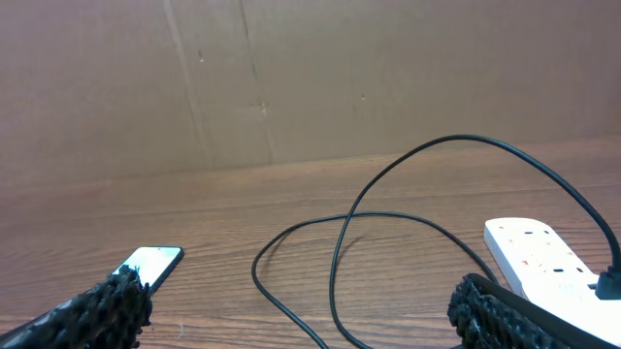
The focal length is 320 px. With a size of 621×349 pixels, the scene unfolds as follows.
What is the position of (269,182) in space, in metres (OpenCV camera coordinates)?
(-0.072, 0.018, 0.589)

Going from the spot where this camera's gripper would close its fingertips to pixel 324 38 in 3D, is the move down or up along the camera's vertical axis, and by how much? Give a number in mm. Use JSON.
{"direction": "up", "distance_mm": 269}

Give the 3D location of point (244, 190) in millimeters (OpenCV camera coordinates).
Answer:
(-116, 31, 576)

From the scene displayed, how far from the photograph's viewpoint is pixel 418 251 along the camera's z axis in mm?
366

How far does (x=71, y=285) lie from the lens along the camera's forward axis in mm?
407

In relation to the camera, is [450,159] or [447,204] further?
[450,159]

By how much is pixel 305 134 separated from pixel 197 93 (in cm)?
22.4

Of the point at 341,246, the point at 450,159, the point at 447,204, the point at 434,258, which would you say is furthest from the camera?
the point at 450,159

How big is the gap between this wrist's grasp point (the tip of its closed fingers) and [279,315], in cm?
24.6

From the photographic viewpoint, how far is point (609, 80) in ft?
1.690

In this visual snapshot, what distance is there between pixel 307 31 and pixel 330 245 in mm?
367

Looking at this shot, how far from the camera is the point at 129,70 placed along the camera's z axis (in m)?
0.608

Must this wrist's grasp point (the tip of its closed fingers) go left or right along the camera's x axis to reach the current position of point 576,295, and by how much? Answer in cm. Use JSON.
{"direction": "right", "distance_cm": 21.0}

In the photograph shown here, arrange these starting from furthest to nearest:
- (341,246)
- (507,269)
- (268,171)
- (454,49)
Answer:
(268,171)
(454,49)
(341,246)
(507,269)

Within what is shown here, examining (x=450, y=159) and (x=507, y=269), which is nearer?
(x=507, y=269)

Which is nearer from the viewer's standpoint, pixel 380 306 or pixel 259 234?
pixel 380 306

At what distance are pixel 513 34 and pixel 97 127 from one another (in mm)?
811

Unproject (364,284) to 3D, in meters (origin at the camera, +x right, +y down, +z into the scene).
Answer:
(0.060, 0.118, 0.333)

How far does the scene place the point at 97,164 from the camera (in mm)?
709

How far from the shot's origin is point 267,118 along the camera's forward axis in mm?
616

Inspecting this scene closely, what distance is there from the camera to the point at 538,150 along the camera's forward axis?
1.780 ft

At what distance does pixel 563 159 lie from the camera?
50.2cm

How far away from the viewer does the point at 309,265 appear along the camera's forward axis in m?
0.374

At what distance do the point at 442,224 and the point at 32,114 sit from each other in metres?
0.837

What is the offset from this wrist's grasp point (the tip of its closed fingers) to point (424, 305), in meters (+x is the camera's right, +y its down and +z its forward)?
(0.111, 0.091, 0.203)

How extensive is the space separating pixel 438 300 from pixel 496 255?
87 millimetres

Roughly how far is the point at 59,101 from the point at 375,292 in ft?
2.392
